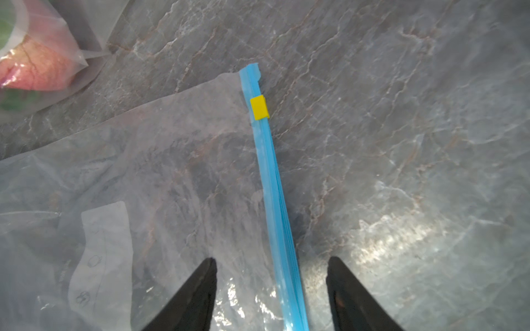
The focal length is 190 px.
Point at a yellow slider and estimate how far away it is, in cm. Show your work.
Pixel: (260, 107)
Edges: (256, 97), (262, 118)
Span in the image = √((262 − 256)² + (118 − 97)²) = 22 px
Actual span ≈ 1.4 cm
Depth = focal length × actual span / span in the image = 190 × 1.4 / 22 = 12.1 cm
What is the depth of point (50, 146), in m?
0.17
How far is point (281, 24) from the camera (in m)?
0.13
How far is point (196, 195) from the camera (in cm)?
14.2
